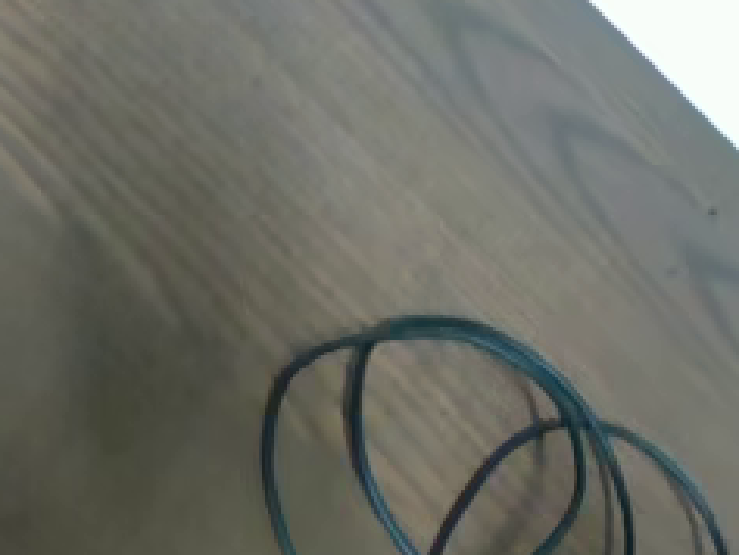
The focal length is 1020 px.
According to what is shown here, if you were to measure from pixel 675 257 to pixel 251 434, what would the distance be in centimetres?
28.6

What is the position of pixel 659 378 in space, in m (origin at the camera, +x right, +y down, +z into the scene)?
(0.147, 0.053, 0.539)

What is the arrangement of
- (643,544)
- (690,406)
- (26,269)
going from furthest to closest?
(690,406) > (643,544) > (26,269)

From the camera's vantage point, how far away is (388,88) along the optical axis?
51.6 cm

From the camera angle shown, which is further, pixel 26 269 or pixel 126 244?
pixel 126 244

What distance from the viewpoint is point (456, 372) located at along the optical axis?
0.471 meters

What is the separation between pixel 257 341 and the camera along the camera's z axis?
0.422 metres

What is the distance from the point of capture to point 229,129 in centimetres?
45.7

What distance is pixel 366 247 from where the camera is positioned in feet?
1.546

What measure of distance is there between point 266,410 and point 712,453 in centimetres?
25.4

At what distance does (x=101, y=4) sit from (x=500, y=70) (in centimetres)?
22.0

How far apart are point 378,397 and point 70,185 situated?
15.9 centimetres

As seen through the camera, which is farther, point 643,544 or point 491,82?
point 491,82

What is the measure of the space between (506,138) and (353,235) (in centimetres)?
12.0

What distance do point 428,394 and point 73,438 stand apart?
16.5 cm

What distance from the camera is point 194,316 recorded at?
411 mm

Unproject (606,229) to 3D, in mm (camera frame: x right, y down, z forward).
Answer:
(123, -24, 561)

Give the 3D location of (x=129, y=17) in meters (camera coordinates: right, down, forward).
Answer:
(-0.107, -0.115, 0.452)

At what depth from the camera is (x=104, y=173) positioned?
41.5 cm

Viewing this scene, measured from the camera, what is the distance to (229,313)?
1.379 ft

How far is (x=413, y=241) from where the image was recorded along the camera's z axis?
488 mm

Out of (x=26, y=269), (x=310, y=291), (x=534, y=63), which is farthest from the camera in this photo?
(x=534, y=63)

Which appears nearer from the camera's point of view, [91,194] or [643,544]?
[91,194]
